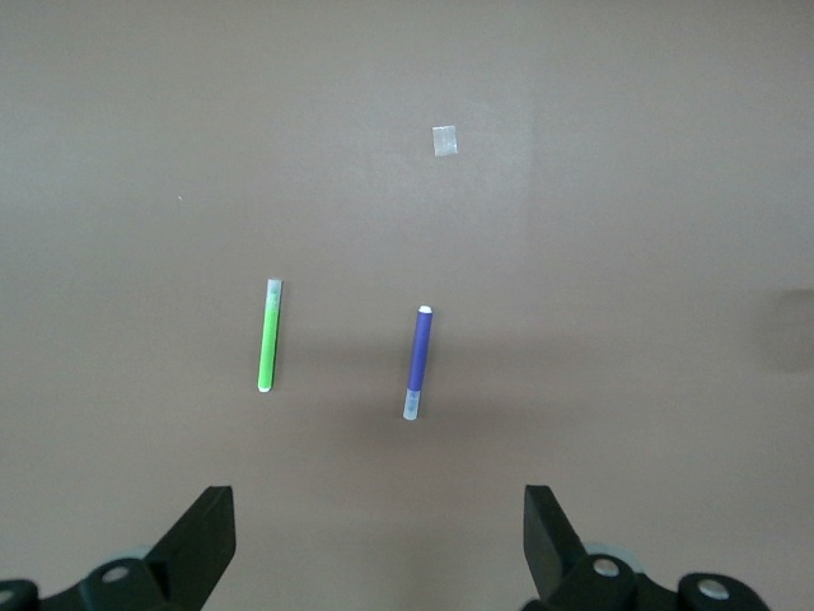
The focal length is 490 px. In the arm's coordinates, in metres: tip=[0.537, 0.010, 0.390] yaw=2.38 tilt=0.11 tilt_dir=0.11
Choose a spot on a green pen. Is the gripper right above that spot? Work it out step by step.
Green pen: pixel (270, 335)
Going straight down, the gripper lands at: (427, 304)
Gap right in the image ≈ -0.180 m
Gap up in the image ≈ -0.034 m
Image right, in the arm's axes = (cos(yaw), sin(yaw)) = (cos(2.38), sin(2.38)) = (-0.724, 0.690)
Image up, in the arm's axes = (-sin(yaw), cos(yaw)) = (-0.690, -0.724)
Move = gap right · image right + gap up · image up = -0.180 · (-0.724, 0.690) + (-0.034) · (-0.690, -0.724) = (0.154, -0.100) m
New position = tip + move = (0.537, 0.010) + (0.154, -0.100) = (0.691, -0.090) m
Distance to move = √(0.154² + (-0.100)²) = 0.184 m
Lined up (within 0.02 m)? 0.184 ≥ 0.02, so no
